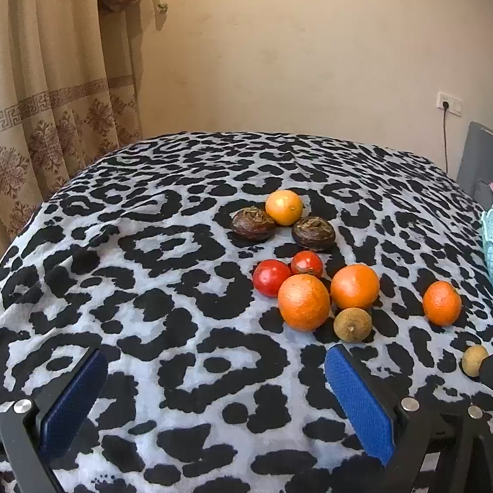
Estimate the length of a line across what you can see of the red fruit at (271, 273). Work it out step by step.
Real size ≈ 2.8 cm
Endpoints: (259, 291), (280, 261)
Size in pixels = sqrt((280 - 259)^2 + (291 - 261)^2) = 37 px
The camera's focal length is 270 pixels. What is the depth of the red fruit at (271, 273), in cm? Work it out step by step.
Distance = focal length * real size / size in pixels = 270 * 2.8 / 37 = 20.4 cm
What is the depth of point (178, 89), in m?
1.011
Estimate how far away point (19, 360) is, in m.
0.158
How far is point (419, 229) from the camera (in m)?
0.264
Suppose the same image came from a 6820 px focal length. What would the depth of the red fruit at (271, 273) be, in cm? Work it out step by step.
Distance = focal length * real size / size in pixels = 6820 * 2.8 / 37 = 516.1 cm
